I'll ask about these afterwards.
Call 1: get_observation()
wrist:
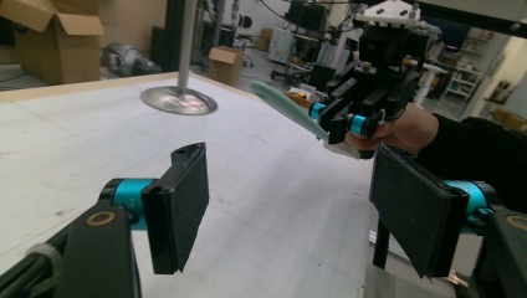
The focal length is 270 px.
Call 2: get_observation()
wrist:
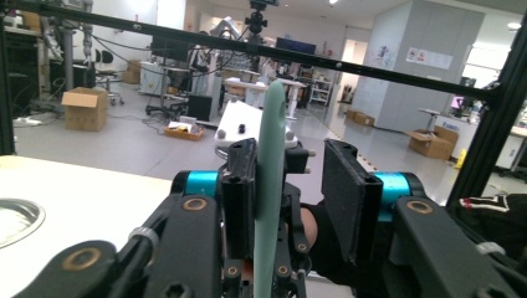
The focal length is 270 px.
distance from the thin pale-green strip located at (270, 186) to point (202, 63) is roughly 3724 mm
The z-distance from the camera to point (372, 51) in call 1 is 259 mm.
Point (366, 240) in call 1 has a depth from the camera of 300 mm.
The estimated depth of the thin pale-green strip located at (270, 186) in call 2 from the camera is 91 mm.
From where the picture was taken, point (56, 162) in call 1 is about 290 mm away.
